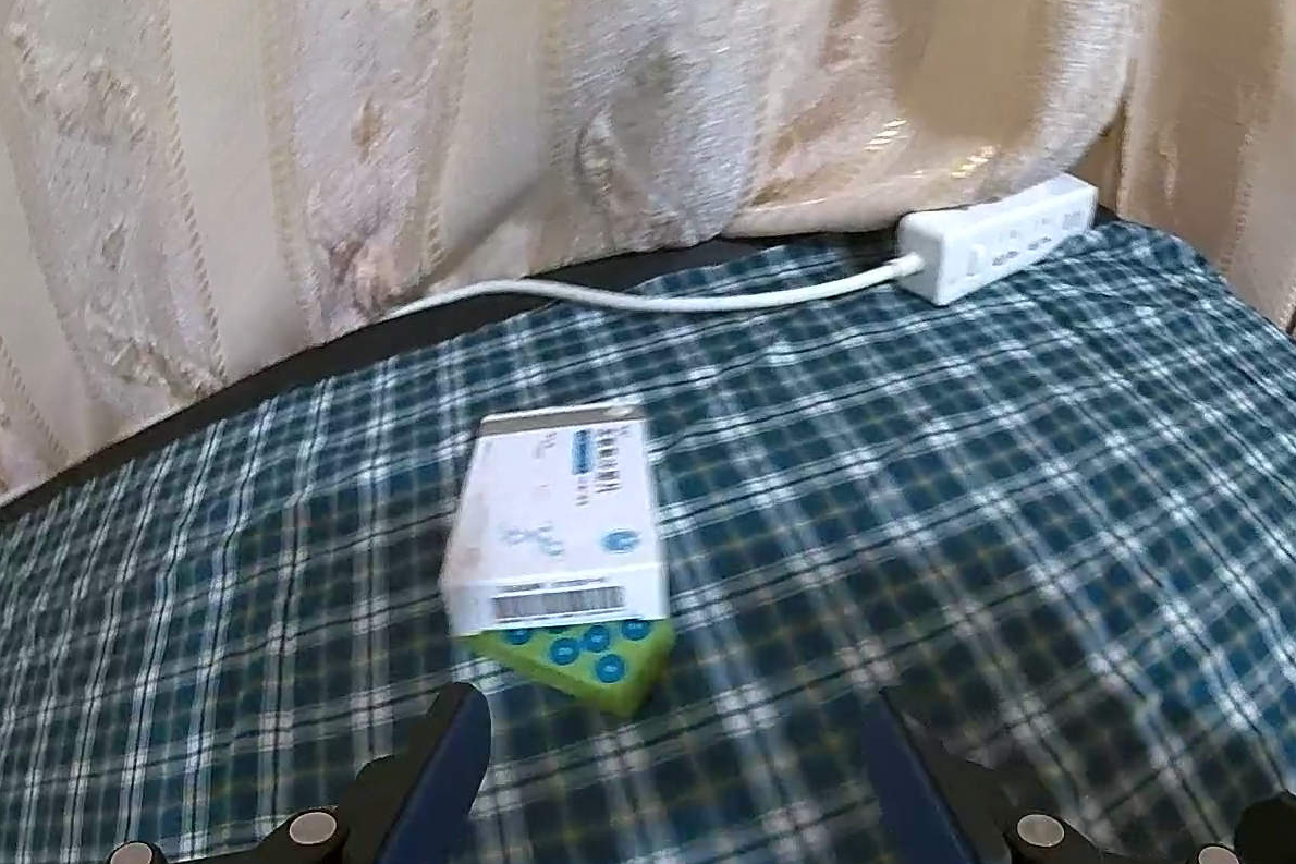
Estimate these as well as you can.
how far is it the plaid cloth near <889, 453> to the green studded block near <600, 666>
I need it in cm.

About 14.0cm

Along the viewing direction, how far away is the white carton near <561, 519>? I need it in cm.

About 20.0cm

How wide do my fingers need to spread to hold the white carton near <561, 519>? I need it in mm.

About 62mm

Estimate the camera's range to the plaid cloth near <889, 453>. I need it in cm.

About 25.0cm

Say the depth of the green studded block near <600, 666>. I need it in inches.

About 7.3in

